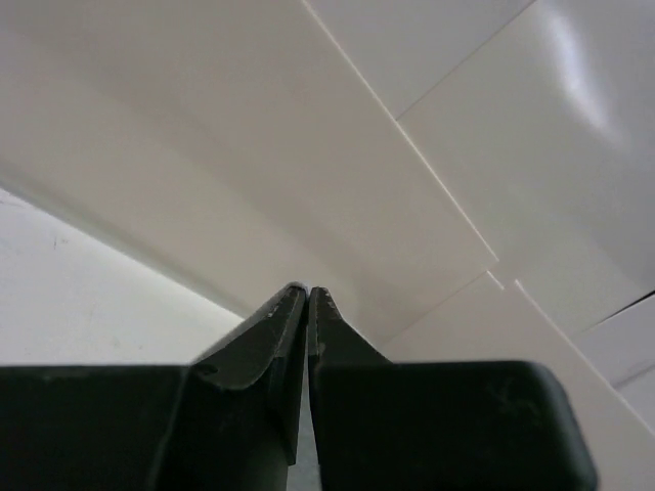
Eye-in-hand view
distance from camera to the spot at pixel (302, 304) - 4.8 inches
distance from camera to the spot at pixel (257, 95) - 26.0 inches
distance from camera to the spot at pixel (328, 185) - 31.5 inches
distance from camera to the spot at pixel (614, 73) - 31.1 inches
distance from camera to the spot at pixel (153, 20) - 22.2 inches
